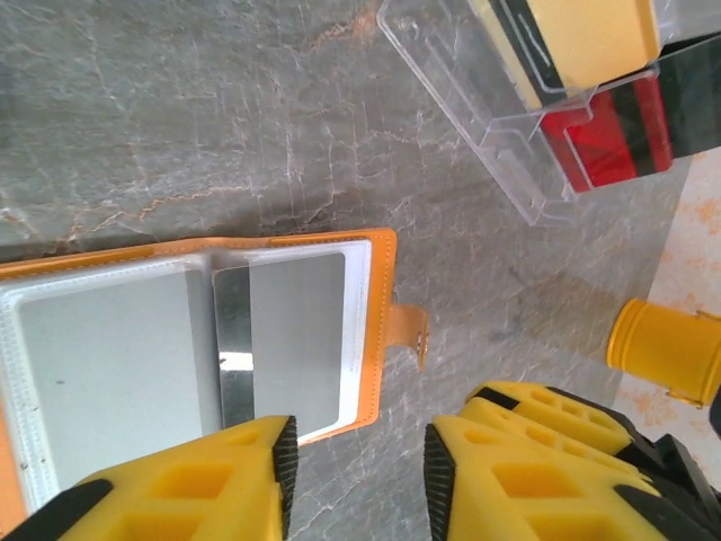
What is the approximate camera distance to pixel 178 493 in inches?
2.73

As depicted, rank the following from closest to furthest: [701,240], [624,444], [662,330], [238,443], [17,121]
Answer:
[238,443] → [17,121] → [624,444] → [662,330] → [701,240]

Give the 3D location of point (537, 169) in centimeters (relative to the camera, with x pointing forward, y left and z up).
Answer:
(30.3, -12.6, 7.0)

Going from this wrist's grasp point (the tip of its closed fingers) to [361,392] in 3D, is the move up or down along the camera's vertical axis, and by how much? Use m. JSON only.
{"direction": "down", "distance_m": 0.025}

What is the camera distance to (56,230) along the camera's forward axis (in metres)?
0.134

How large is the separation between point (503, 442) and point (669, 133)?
0.839ft

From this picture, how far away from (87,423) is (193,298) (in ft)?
0.171

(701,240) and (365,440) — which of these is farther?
(701,240)

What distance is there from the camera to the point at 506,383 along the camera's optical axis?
0.658 feet

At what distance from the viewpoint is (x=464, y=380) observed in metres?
0.321

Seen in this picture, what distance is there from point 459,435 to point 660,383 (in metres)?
0.544

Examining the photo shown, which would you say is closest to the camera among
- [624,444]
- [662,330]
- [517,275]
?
[624,444]

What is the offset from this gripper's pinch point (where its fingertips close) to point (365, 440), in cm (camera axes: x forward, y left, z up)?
(16.9, -0.5, -6.5)

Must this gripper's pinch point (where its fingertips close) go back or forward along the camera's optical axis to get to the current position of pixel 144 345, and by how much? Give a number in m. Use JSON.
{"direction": "forward", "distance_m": 0.057}

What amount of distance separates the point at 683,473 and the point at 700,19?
205 millimetres

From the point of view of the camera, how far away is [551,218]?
34.2cm

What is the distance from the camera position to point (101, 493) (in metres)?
0.061

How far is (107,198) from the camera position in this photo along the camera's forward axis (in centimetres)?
14.0

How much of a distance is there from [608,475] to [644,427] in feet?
2.264

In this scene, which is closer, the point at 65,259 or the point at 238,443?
the point at 238,443

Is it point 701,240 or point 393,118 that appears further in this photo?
point 701,240

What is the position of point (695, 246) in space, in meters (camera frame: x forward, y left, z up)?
(0.584, -0.453, 0.034)

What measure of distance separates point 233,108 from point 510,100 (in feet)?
0.570

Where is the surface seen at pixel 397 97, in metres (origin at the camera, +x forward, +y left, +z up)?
(0.208, -0.020, 0.082)

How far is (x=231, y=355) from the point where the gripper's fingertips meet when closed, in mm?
92

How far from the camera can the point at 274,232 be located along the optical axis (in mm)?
184

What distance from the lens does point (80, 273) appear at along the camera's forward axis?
0.435 feet
